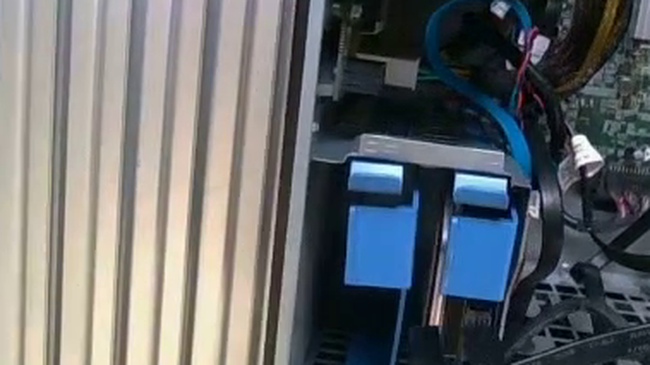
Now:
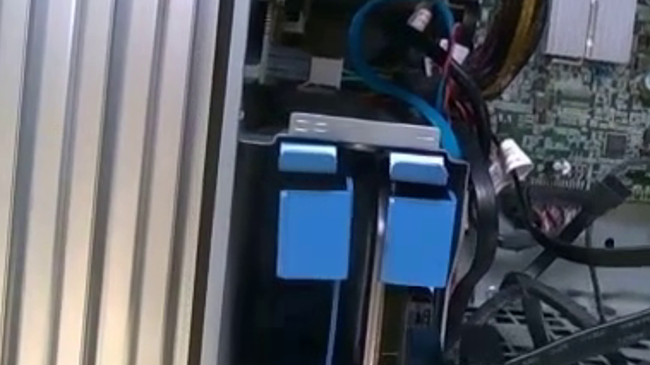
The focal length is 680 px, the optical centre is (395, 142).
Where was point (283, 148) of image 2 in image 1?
[353, 167]
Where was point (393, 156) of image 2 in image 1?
[458, 177]
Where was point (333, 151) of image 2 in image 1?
[400, 173]
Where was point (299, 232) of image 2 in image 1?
[366, 244]
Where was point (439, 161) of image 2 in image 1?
[503, 185]
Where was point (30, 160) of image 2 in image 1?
[134, 126]
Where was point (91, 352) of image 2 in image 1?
[190, 299]
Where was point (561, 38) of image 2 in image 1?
out of view
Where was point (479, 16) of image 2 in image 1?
out of view
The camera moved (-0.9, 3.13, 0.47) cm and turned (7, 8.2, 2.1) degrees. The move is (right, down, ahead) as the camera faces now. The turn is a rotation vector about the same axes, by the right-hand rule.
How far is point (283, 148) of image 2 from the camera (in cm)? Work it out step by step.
In image 1: (353, 167)
Lens distortion: small
With the camera's turn undone = (353, 167) rotated by (-7, -8.2, -2.1) degrees = (255, 256)
Shift in y = 256 - 148 = 108 px
Pixels from centre = 256 - 142 = 114 px
Depth = (focal length × move down - pixels from centre × move ahead) / shift = (680 × 3.13 - 114 × 0.47) / 108 = (2128.4 - 53.58) / 108 = 2074.82 / 108 = 19.2 cm
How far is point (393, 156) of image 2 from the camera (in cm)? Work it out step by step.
In image 1: (458, 177)
Lens distortion: small
With the camera's turn undone = (458, 177) rotated by (-7, -8.2, -2.1) degrees = (363, 261)
Shift in y = 261 - 156 = 105 px
Pixels from centre = 261 - 142 = 119 px
Depth = (focal length × move down - pixels from centre × move ahead) / shift = (680 × 3.13 - 119 × 0.47) / 105 = (2128.4 - 55.93) / 105 = 2072.47 / 105 = 19.7 cm
